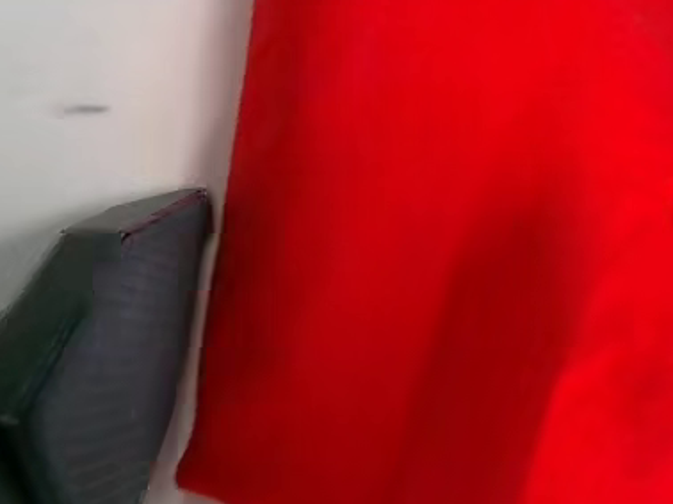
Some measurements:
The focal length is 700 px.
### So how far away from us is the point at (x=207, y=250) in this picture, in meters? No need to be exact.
0.10 m

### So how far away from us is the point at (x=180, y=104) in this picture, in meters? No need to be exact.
0.10 m

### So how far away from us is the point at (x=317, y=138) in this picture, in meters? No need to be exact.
0.10 m

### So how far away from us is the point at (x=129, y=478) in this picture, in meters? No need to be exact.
0.08 m

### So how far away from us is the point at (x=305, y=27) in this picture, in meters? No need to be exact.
0.11 m

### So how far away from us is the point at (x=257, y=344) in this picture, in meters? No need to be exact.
0.09 m

